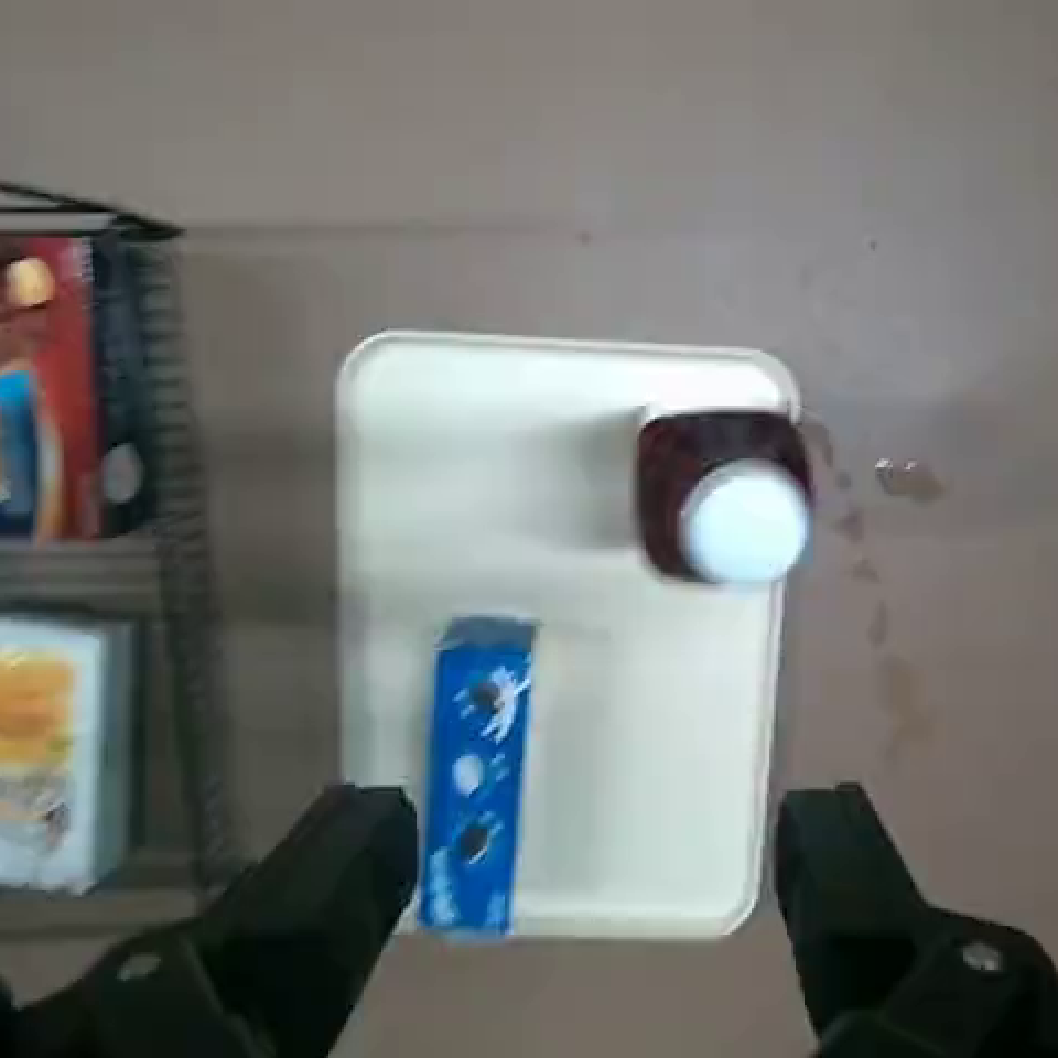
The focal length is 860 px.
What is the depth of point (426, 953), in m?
0.564
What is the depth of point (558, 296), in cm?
49.4
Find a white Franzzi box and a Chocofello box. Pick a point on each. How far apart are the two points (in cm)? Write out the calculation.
White Franzzi box: pixel (36, 688), depth ≈ 47.1 cm
Chocofello box: pixel (486, 651), depth ≈ 46.7 cm
Difference in the image plane ≈ 25.3 cm
Depth difference = 47.1 - 46.7 = 0.4 cm
Distance = √(difference in the image plane² + depth difference²) = √(25.3² + 0.4²) = 25.3 cm
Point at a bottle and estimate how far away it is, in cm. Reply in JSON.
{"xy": [721, 474], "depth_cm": 27.0}
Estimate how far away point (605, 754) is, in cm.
54.4
